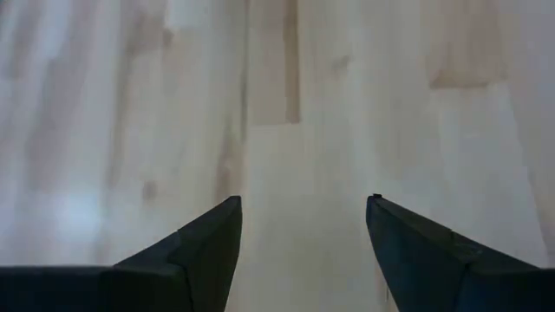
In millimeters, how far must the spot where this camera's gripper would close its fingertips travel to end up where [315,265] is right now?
83

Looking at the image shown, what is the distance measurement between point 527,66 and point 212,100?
0.215m

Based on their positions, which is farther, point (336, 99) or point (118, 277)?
point (336, 99)

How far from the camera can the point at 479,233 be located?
15.6 cm

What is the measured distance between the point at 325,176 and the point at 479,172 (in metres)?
0.090

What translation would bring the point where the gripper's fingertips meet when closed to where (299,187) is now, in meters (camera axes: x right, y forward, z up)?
(0.003, 0.082, 0.000)

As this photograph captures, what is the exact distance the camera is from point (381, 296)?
0.532 ft

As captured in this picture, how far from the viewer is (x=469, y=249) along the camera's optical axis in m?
0.064

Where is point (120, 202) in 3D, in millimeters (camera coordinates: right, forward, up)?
(-130, 229, -36)

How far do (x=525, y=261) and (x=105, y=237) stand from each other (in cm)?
28.2

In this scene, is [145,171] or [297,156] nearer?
[297,156]

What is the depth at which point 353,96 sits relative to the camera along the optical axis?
0.197 metres

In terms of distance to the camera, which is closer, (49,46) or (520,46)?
(520,46)

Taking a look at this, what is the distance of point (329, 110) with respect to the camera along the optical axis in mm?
199

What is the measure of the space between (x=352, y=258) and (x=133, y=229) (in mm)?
166

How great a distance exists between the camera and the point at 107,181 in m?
0.238

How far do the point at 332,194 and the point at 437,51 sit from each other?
0.120 meters

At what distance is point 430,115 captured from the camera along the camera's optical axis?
0.179 meters

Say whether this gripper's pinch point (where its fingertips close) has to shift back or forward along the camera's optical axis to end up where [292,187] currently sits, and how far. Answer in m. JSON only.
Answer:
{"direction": "forward", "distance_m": 0.083}

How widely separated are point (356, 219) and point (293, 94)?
10.0cm

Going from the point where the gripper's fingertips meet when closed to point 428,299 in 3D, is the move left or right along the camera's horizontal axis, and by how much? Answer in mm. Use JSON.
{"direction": "right", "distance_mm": 27}

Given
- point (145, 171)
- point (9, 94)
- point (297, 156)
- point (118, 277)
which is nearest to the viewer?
point (118, 277)

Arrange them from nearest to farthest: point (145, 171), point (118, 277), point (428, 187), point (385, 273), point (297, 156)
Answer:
point (118, 277)
point (385, 273)
point (428, 187)
point (297, 156)
point (145, 171)

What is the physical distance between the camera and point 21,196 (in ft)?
0.861

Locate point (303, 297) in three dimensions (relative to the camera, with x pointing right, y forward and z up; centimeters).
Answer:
(1.4, 17.4, -8.6)

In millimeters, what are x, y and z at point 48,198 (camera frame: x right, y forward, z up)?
(-211, 252, -35)

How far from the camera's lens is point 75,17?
12.25 inches
